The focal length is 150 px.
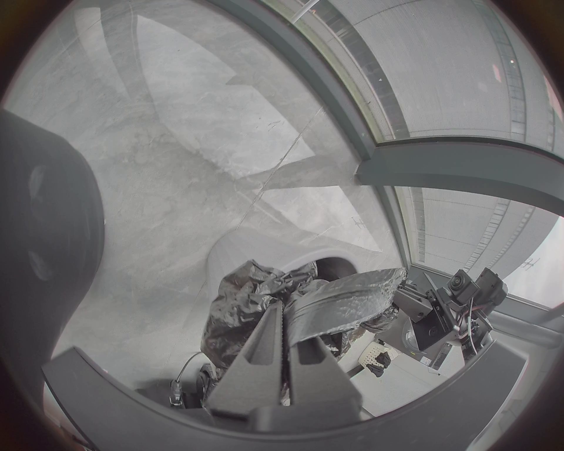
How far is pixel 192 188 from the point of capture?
0.894ft

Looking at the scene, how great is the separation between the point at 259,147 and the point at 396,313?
1.276 ft

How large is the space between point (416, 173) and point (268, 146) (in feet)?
1.43

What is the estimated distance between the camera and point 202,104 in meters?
0.24

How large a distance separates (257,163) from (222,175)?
0.09 m

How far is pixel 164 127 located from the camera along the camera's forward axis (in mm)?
214

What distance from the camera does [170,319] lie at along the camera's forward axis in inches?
11.01

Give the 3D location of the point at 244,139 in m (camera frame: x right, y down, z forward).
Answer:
(-0.082, -0.194, 0.306)

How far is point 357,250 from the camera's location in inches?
25.19

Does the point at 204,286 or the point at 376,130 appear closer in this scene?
the point at 204,286

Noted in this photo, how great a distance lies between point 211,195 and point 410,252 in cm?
160.6

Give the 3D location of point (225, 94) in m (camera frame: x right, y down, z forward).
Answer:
(-0.123, -0.291, 0.257)

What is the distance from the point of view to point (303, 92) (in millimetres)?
354

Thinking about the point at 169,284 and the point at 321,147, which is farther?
the point at 321,147

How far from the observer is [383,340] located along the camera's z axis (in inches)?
51.10

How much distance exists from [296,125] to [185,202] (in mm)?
337

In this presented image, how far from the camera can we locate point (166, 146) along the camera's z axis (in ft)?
0.74

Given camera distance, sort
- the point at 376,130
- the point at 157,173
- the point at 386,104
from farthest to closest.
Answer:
the point at 376,130 > the point at 386,104 > the point at 157,173

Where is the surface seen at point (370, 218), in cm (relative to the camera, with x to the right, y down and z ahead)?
(42.3, -3.9, 65.9)

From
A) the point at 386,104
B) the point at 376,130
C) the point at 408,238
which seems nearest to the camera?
the point at 386,104

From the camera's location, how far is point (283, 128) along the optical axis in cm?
34.9

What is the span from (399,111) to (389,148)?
14.8 centimetres
